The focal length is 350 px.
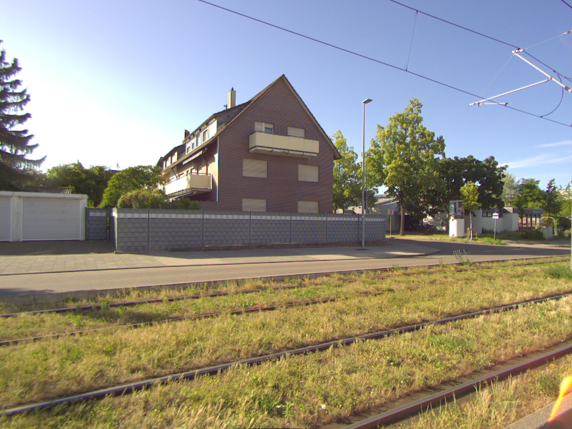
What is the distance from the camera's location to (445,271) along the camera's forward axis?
34.9 ft

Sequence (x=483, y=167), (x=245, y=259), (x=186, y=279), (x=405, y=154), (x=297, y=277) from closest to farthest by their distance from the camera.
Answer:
(x=186, y=279) → (x=297, y=277) → (x=245, y=259) → (x=405, y=154) → (x=483, y=167)

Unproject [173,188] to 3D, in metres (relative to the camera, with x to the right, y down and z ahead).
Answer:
(-9.29, -2.06, 28.84)

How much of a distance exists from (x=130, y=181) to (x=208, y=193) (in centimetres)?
1252

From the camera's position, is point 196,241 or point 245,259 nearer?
point 245,259

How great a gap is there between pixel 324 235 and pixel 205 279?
44.3 ft

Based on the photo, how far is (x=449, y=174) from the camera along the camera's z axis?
39384 millimetres

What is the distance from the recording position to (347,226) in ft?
71.7

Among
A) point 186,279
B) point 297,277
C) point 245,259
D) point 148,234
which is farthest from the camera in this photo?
point 148,234

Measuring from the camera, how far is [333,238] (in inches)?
832

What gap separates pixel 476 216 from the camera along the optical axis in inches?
1828

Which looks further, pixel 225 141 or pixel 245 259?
pixel 225 141

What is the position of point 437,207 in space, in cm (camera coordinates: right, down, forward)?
(1961, -80, 4625)

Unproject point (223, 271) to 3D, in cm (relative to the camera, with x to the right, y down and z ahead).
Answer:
(-183, 161, 1022)

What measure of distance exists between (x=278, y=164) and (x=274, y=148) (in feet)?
5.80

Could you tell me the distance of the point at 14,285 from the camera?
25.3 ft

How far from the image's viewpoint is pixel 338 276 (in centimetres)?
956

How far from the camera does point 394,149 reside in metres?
39.8

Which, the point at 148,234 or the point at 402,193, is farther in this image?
the point at 402,193

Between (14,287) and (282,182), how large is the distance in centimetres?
2031

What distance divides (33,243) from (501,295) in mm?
17870

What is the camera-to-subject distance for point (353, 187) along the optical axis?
4700 cm

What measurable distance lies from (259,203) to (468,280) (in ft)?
59.5
